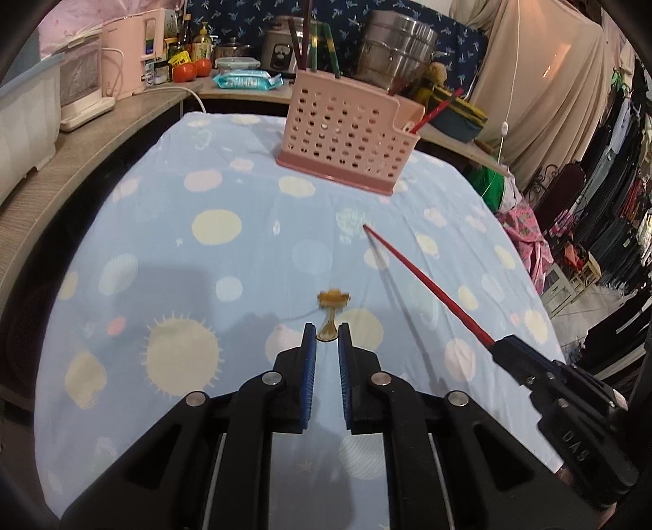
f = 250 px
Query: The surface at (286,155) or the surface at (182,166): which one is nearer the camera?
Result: the surface at (182,166)
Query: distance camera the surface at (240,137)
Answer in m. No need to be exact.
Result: roughly 0.37 meters
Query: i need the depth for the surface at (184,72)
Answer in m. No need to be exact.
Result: roughly 0.52 meters
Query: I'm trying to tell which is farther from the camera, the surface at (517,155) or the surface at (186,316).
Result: the surface at (517,155)
